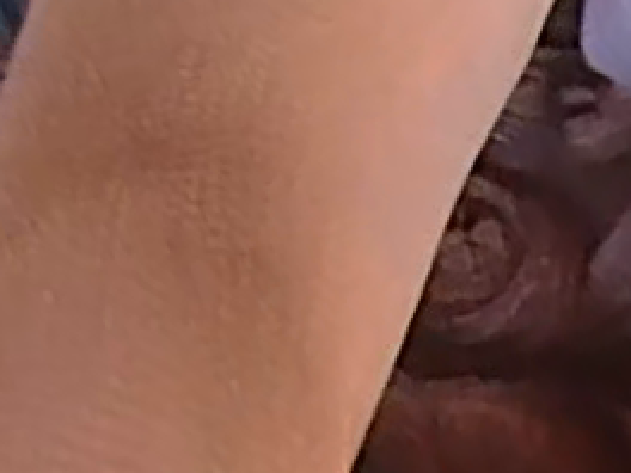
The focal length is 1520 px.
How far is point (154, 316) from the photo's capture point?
4.10 inches

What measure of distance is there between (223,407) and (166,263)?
14 mm

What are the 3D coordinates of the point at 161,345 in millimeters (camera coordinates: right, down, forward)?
(-10, 7, 102)

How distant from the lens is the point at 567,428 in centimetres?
26.4

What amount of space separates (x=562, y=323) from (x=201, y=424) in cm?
19.6

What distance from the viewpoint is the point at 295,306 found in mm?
112

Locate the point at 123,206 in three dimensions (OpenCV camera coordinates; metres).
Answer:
(-0.015, -0.002, 0.114)

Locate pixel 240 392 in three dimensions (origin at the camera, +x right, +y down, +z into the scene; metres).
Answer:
(-0.005, 0.010, 0.101)

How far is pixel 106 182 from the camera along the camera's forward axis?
117 mm

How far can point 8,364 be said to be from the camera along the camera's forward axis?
0.104m

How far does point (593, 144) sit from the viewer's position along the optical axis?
0.289m

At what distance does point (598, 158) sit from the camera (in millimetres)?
290

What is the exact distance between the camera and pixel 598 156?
0.290 meters

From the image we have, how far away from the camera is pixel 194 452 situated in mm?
96
